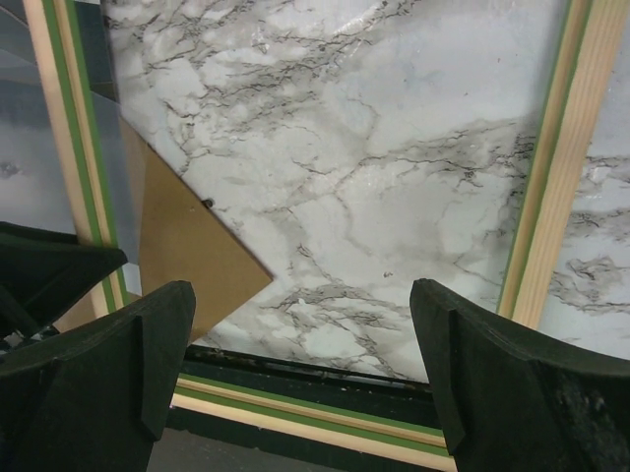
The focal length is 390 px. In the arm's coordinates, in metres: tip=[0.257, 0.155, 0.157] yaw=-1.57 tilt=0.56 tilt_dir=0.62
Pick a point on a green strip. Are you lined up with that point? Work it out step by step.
Green strip: at (416, 428)
Spot straight below the gripper: (377, 185)
Error right in the image ≈ 0.050 m
Error up in the image ≈ -0.224 m
Image right, in the arm's axes = (cos(yaw), sin(yaw)) = (cos(-1.57), sin(-1.57)) = (0.001, -1.000)
Image up, in the arm's axes = (-sin(yaw), cos(yaw)) = (1.000, 0.001)
Move = error right × image right + error up × image up = 0.050 × (0.001, -1.000) + (-0.224) × (1.000, 0.001) = (-0.224, -0.050) m
Target = tip + move = (0.257, 0.155) + (-0.224, -0.050) = (0.033, 0.105) m
Length of the move = √((-0.224)² + (-0.050)²) = 0.230 m
Lined up (within 0.02 m)? 0.230 ≥ 0.02, so no
